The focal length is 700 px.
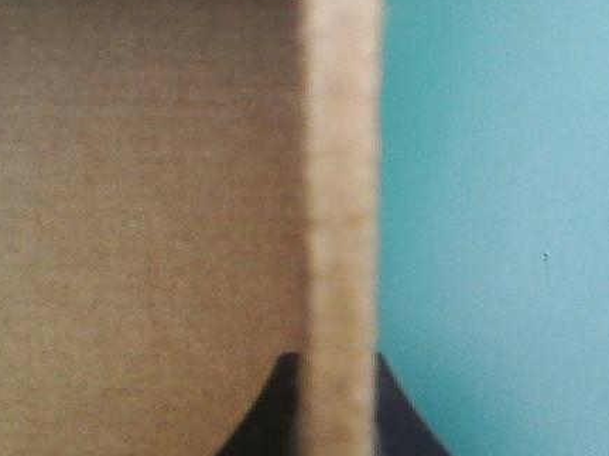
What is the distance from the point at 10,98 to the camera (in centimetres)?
15.7

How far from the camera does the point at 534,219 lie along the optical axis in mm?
387

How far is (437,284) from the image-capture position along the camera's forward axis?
38.9cm

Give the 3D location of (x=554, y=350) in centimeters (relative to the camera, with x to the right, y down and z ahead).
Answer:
(12.9, 6.4, 36.0)

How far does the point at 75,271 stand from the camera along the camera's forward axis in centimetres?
16.2

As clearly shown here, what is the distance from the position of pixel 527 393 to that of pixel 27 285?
0.892 feet

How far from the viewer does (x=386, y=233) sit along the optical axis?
0.409m

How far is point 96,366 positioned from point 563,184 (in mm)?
302

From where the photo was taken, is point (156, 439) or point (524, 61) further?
point (524, 61)

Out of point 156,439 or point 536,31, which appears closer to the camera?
point 156,439

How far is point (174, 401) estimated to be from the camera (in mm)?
166

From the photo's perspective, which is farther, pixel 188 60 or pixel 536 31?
pixel 536 31

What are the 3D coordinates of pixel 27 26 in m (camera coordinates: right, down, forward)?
(-0.060, -0.044, 0.155)

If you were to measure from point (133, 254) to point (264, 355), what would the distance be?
38 mm

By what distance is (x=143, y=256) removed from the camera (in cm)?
16.1

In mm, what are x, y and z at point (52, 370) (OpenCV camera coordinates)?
(-58, 33, 166)

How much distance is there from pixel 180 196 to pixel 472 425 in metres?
0.253

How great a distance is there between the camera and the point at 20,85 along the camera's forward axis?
0.157 metres

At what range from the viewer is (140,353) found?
0.164 metres

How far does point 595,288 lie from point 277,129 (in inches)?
10.54

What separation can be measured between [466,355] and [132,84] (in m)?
0.268
